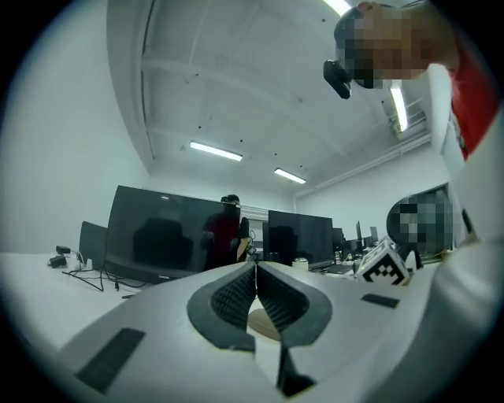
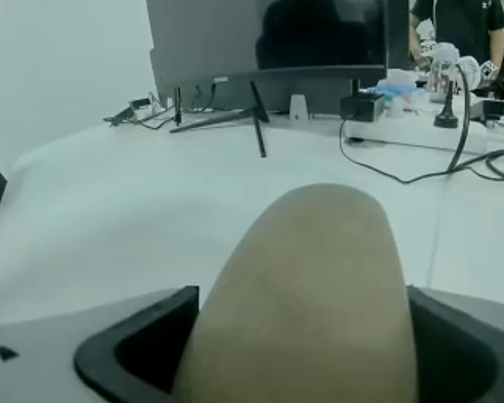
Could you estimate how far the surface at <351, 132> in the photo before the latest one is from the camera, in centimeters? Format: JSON {"result_cm": 201}
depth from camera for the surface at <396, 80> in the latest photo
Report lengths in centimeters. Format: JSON {"result_cm": 48}
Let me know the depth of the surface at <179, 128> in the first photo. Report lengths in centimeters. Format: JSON {"result_cm": 223}
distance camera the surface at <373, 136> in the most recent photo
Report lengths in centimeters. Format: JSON {"result_cm": 34}
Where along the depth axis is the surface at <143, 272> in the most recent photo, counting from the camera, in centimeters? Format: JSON {"result_cm": 19}
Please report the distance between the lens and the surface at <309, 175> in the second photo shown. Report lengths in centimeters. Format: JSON {"result_cm": 28}
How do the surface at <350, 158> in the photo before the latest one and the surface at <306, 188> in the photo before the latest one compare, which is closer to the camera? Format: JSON {"result": "surface at <350, 158> in the photo before the latest one"}
